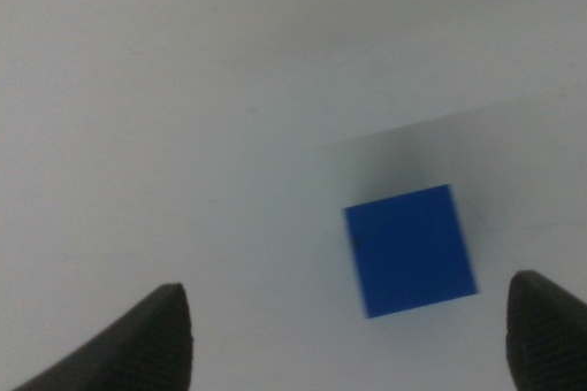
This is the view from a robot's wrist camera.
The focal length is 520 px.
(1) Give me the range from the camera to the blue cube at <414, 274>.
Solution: 22.6 cm
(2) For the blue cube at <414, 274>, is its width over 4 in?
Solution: no
